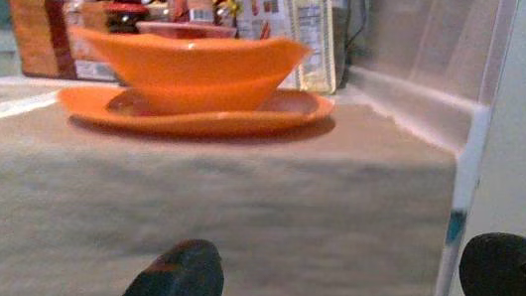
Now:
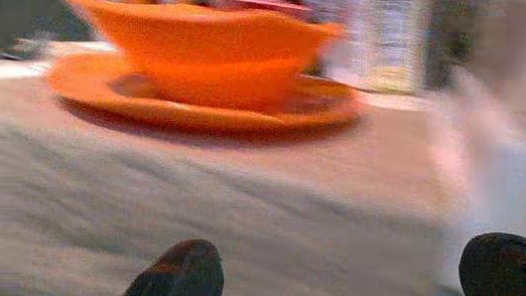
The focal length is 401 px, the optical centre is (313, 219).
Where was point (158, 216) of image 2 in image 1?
[236, 205]
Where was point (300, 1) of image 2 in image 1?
[222, 22]
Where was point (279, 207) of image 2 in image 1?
[341, 176]
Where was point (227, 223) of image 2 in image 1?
[299, 198]
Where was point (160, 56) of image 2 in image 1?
[193, 77]
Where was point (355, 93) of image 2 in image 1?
[315, 95]
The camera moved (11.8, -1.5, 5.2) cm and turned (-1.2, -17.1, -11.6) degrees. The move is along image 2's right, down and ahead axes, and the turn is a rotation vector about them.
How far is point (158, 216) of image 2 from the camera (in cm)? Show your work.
Match in image 1: (236, 205)
Lens distortion: small
Without the rotation = (236, 205) rotated by (1.2, 17.1, 11.6) degrees = (361, 194)
Shift in x = 361 − 158 = 203 px
Pixels from centre = 361 − 313 = 48 px
Depth = (focal length × move right − pixels from centre × move ahead) ÷ shift = (401 × 11.8 − 48 × 5.2) ÷ 203 = (4731.8 − 249.6) ÷ 203 = 4482.2 ÷ 203 = 22.1 cm
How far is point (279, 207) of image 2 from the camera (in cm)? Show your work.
Match in image 1: (341, 176)
Lens distortion: small
Without the rotation = (341, 176) rotated by (1.2, 17.1, 11.6) degrees = (477, 184)
Shift in x = 477 − 279 = 198 px
Pixels from centre = 477 − 313 = 164 px
Depth = (focal length × move right − pixels from centre × move ahead) ÷ shift = (401 × 11.8 − 164 × 5.2) ÷ 198 = (4731.8 − 852.8) ÷ 198 = 3879 ÷ 198 = 19.6 cm
